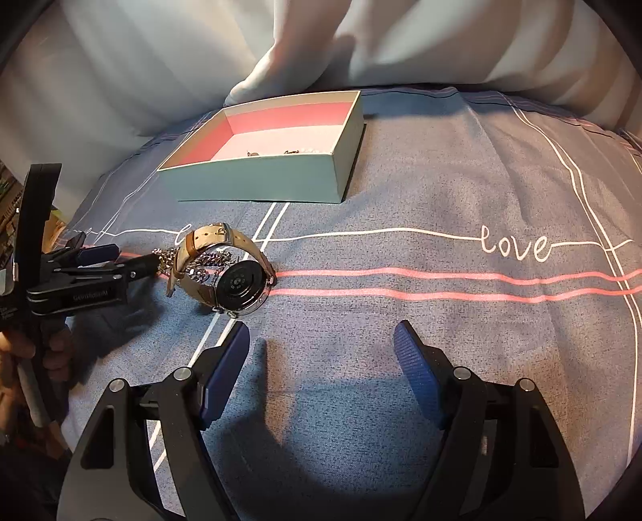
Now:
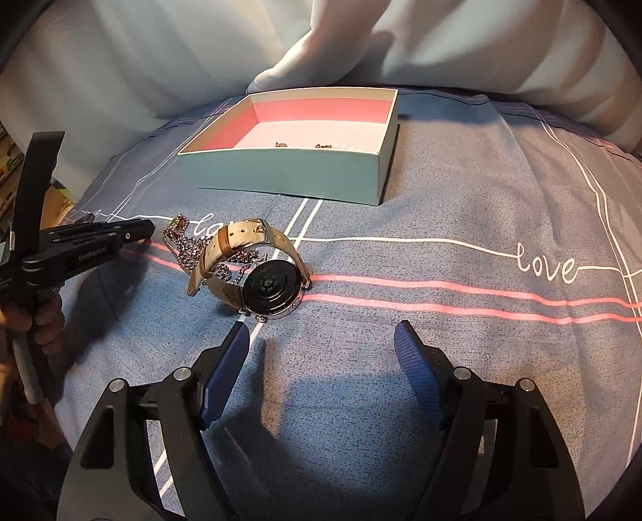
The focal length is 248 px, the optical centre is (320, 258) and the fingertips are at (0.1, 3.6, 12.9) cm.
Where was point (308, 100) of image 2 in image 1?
[277, 109]
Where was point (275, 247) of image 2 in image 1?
[238, 248]
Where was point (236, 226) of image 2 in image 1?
[201, 230]
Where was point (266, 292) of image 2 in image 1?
[235, 290]
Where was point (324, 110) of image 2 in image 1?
[293, 117]
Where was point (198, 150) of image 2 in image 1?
[176, 165]
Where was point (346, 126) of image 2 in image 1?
[312, 130]
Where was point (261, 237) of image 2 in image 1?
[221, 238]
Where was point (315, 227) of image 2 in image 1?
[281, 228]
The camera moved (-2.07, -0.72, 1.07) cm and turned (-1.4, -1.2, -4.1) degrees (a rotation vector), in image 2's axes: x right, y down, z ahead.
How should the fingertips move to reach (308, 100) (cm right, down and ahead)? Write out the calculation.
In image 1: (277, 109)
Lens distortion: too large to triangulate
Depth by eye ≈ 26.0 cm
Right of the camera ≈ -1.4 cm
Down from the camera ≈ -19.6 cm
Offset = (right, down, depth) - fingertips = (-1.4, -19.6, 26.0) - (0.1, 3.6, 12.9) = (-1.5, -23.2, 13.1) cm
Would the fingertips close on that exact spot? no
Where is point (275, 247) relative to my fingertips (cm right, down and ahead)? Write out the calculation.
In image 1: (238, 248)
Lens distortion: too large to triangulate
Depth by eye ≈ 11.9 cm
Right of the camera = (x - centre x) * depth / focal length = (275 - 320) * 11.9 / 248 = -2.2 cm
Down from the camera = (y - centre y) * depth / focal length = (247 - 258) * 11.9 / 248 = -0.5 cm
Offset = (right, down, depth) - fingertips = (-2.2, -0.5, 11.9) - (0.1, 3.6, 12.9) = (-2.3, -4.1, -1.0) cm
Would the fingertips close on that exact spot? no
